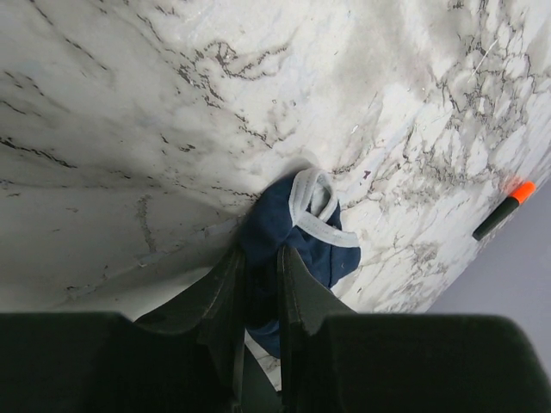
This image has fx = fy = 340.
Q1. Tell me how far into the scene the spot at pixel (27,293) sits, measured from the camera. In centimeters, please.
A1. 10.0

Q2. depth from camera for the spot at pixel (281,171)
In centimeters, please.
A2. 13.8

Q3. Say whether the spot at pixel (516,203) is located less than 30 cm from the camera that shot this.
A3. no

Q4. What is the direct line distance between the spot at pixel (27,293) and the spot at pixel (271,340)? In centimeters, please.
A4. 10.0

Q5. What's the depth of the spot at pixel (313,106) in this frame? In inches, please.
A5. 5.0

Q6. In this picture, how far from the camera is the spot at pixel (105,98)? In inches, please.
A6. 3.2

